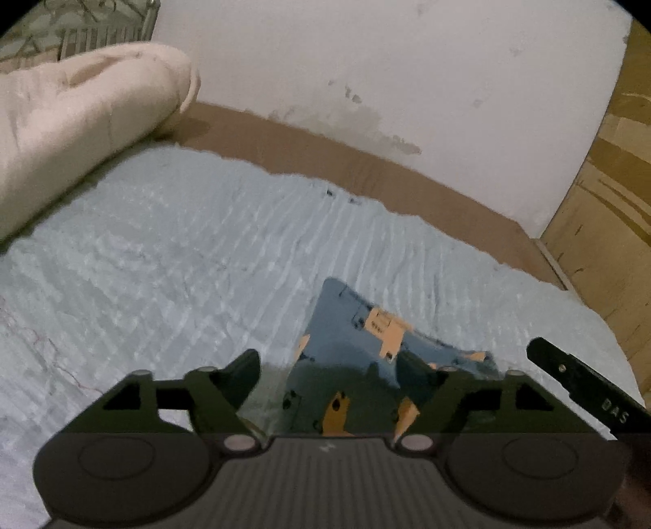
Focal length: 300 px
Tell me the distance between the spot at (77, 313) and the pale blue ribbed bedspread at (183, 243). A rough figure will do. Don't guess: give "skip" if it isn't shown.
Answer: 15cm
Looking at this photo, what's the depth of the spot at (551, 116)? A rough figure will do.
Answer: 92cm
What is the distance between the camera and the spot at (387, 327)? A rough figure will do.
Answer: 28cm
